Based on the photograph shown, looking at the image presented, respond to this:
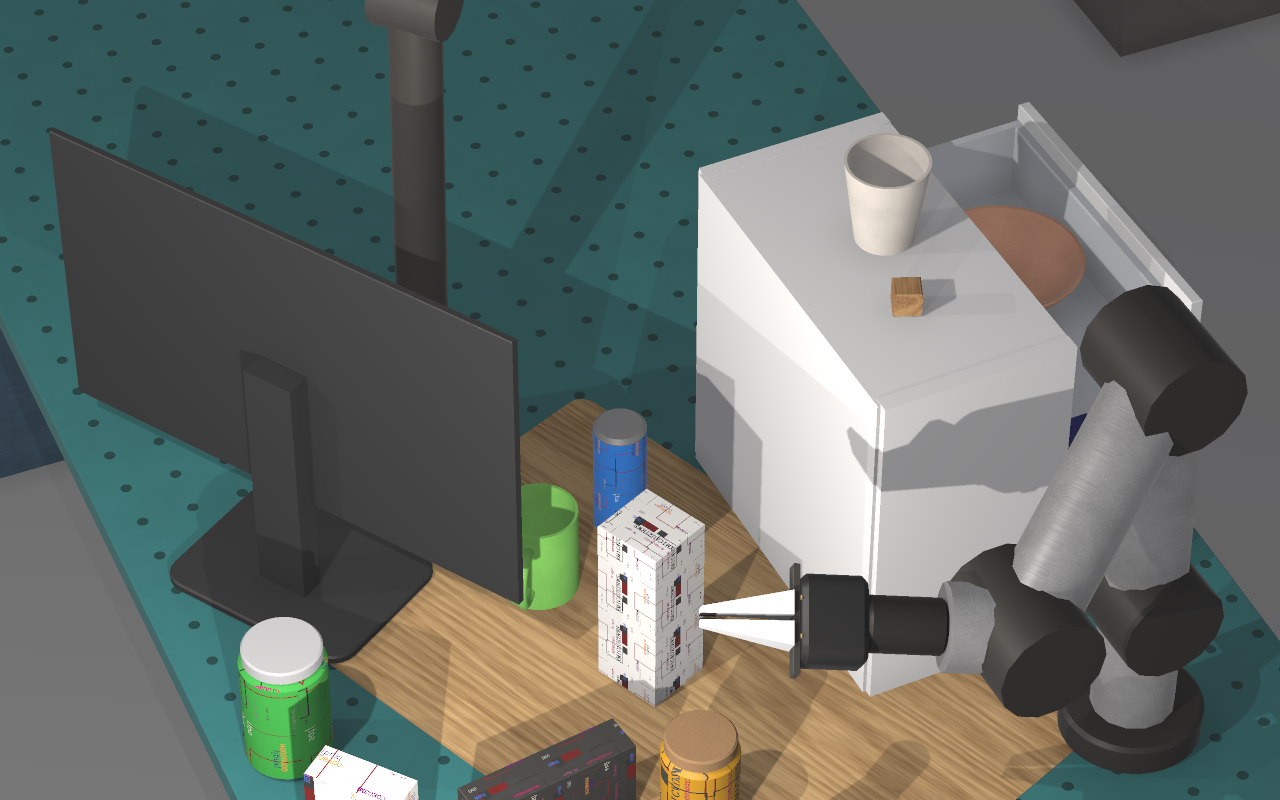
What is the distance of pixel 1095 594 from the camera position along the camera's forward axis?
3988 mm

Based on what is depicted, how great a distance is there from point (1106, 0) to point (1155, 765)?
229.5cm

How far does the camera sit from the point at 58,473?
5.545 m

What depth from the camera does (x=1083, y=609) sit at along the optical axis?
148.89 inches

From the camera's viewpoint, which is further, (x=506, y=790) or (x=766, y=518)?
(x=766, y=518)

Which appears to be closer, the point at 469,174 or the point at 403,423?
the point at 403,423

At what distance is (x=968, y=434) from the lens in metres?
3.974

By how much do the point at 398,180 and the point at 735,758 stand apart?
2.151 ft

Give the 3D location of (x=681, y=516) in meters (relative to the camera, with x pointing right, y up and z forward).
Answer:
(0.039, -0.109, 4.056)

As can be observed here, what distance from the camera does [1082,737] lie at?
4.072 m

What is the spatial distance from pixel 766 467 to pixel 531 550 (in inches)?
9.57

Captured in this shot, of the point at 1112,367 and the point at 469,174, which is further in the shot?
the point at 469,174

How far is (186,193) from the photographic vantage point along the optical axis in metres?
4.015

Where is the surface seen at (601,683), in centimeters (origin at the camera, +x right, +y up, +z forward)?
(-3.7, -27.1, 416.5)

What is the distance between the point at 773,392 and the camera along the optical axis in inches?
162.94

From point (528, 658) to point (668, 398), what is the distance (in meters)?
0.396

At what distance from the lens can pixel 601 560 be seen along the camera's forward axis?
4072 mm

